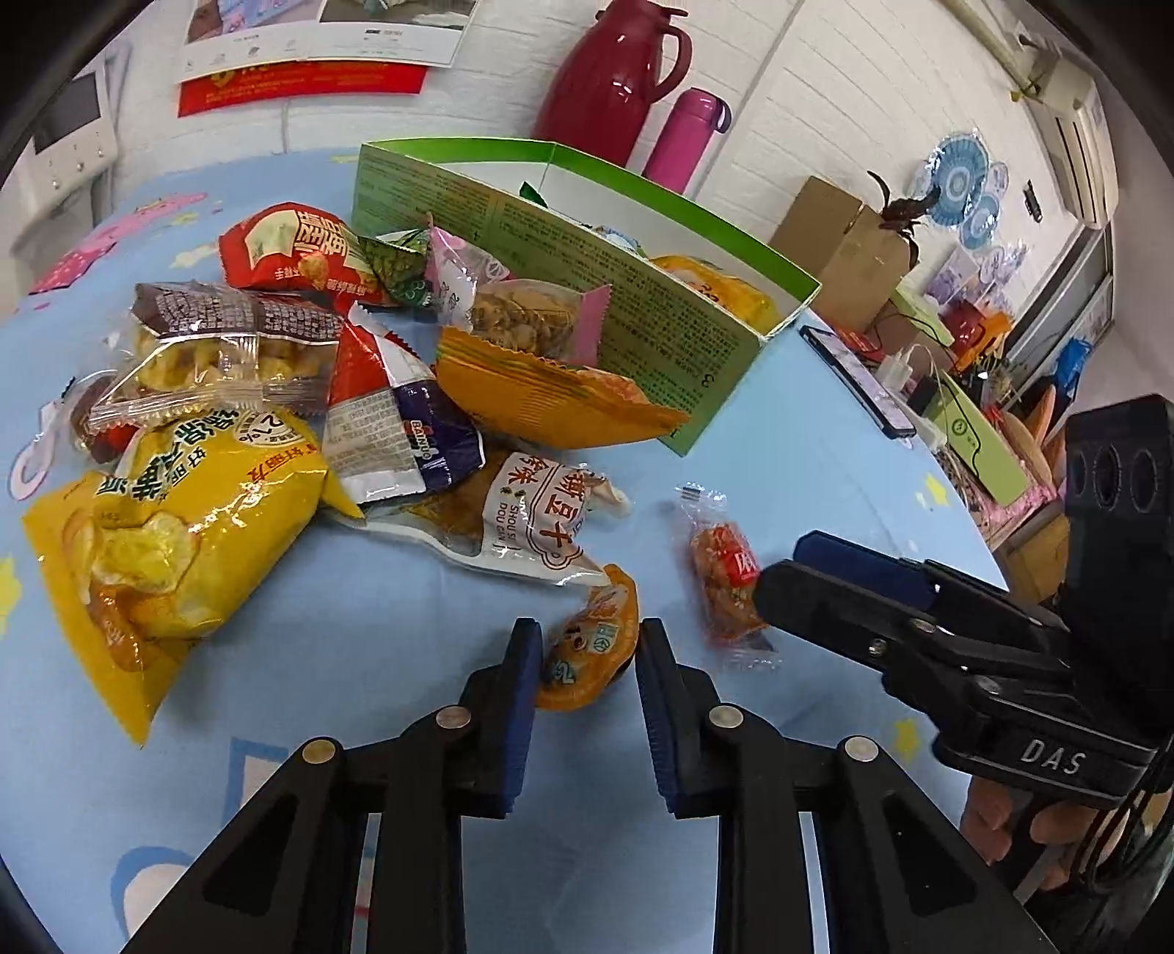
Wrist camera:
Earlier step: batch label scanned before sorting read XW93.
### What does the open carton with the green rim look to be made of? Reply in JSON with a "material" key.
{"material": "cardboard"}

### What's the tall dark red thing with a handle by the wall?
It's a dark red jug or thermos-style pitcher.

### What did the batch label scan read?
The batch label read XW93.

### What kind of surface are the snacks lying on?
They're on a table with a light blue patterned covering.

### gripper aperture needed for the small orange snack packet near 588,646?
about 2.0 centimetres

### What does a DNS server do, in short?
Translates domain names to IP addresses

